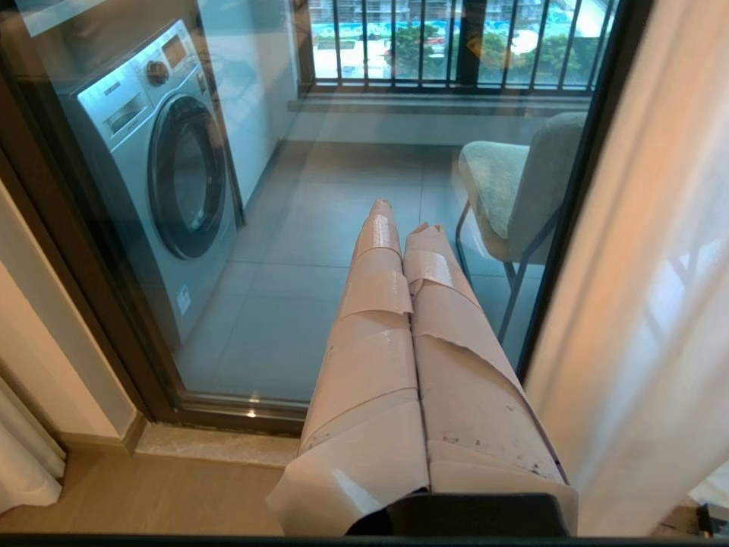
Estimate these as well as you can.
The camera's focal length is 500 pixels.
### How much farther from the camera is pixel (134, 424) than pixel (377, 86) (cm)? Just the number.
55.5

### In the actual world, the chair @ (517, 182) is how far from pixel (263, 443) (cm)? Just the number. Not visible? Then just say "n/a".
89.4

### Checking: how far is pixel (580, 23) from my camera right now (cm)? Just the number.
59.2

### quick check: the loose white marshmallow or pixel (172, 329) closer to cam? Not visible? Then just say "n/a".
n/a

